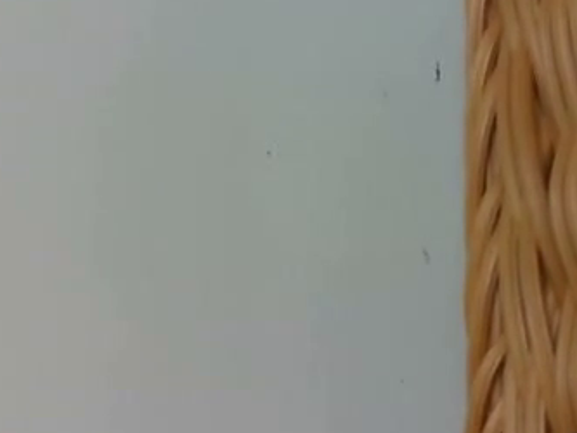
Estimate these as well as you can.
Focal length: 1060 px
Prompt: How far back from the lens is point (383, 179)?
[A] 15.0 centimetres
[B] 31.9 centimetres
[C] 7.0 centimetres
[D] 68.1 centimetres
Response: B

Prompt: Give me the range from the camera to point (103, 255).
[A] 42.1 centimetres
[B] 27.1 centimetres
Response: B

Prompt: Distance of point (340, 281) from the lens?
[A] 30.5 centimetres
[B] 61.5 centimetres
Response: A

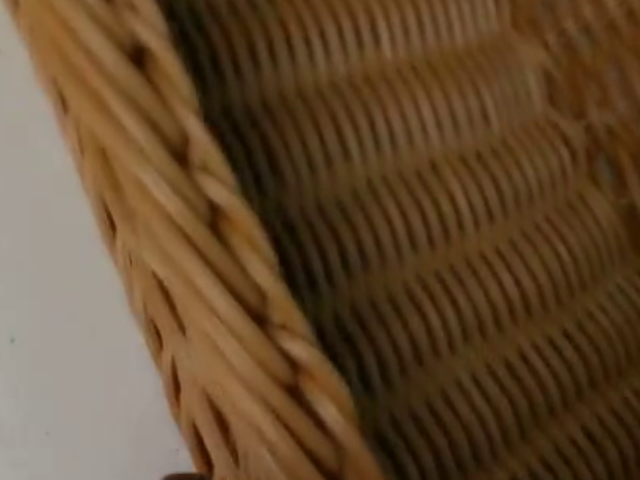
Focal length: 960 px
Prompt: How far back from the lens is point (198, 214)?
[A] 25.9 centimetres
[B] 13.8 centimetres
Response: B

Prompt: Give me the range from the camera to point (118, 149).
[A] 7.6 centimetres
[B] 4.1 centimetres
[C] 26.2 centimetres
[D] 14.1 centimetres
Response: D

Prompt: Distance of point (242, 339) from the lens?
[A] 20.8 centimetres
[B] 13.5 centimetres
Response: B

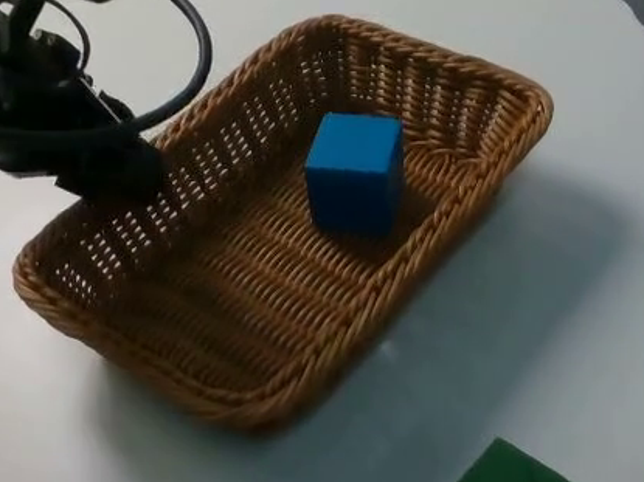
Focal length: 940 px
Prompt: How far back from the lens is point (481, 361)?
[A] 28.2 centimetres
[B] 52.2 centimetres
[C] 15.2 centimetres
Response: B

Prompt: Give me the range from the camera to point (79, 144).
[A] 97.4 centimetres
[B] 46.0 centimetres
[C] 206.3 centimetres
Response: B

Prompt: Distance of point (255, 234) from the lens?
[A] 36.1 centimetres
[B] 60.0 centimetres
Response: B

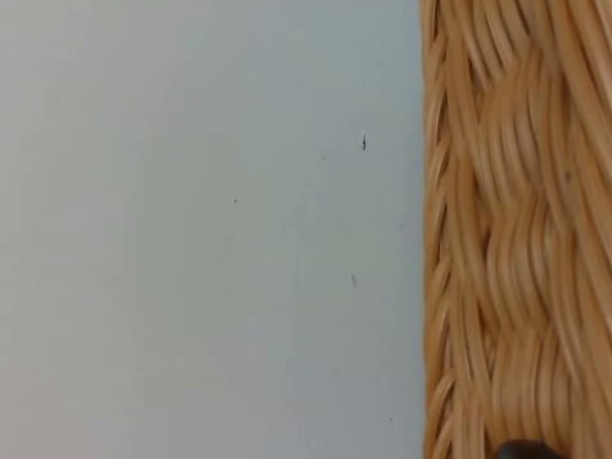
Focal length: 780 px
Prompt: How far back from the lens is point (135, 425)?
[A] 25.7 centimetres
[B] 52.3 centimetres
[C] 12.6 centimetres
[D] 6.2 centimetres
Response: A

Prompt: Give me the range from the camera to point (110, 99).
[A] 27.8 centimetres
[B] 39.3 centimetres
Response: A

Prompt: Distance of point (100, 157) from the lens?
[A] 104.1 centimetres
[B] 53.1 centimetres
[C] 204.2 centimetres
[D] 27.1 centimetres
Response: D

